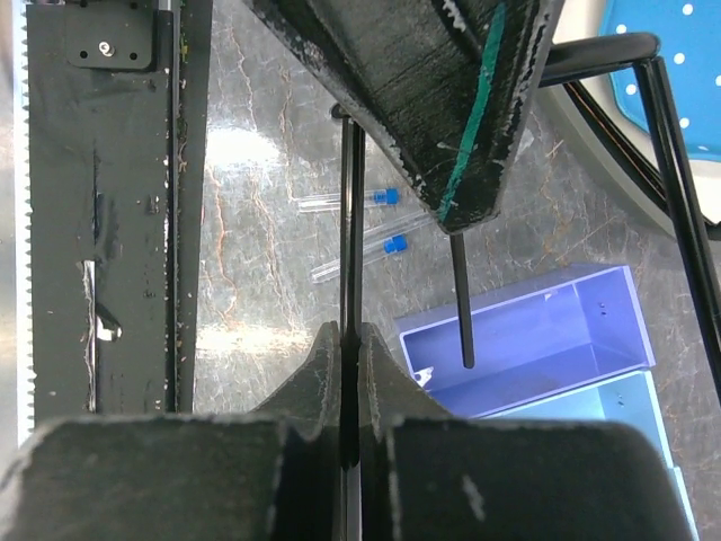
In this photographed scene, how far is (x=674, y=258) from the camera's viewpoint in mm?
380

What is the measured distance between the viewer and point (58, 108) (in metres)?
0.362

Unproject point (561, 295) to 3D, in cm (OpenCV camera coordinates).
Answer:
(17.4, 2.1, 37.6)

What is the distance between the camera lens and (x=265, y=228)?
0.374m

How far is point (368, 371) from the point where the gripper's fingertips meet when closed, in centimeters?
5.1

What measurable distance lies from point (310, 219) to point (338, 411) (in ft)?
1.004

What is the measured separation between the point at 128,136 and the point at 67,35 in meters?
0.091

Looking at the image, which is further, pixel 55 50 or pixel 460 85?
pixel 55 50

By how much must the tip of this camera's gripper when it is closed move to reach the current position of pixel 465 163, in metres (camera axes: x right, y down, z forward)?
(0.022, -0.040, -0.068)

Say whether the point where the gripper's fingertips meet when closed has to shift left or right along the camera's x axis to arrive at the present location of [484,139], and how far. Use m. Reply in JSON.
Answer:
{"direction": "right", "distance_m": 0.024}

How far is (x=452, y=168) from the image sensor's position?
82 mm

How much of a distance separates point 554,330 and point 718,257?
155mm

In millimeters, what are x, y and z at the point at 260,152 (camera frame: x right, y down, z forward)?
(-82, -100, 371)

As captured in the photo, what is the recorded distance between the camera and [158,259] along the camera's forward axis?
0.374 meters

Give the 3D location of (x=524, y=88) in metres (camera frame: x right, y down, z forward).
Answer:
(0.027, -0.029, 0.070)

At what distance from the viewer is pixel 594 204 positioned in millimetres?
376

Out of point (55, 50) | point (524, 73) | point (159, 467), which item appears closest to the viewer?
point (159, 467)

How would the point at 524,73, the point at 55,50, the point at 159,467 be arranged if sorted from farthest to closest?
the point at 55,50
the point at 524,73
the point at 159,467

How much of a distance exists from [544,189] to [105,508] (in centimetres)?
39.7

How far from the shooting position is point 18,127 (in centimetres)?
36.3

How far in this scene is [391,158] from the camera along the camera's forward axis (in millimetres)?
83

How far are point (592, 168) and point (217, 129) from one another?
0.306m

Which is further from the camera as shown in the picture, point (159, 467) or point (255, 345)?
point (255, 345)

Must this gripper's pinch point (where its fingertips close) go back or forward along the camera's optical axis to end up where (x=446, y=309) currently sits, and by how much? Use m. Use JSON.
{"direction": "forward", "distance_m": 0.205}

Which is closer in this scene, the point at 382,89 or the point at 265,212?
the point at 382,89

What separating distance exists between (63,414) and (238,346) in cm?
16.1

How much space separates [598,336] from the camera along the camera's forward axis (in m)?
0.362
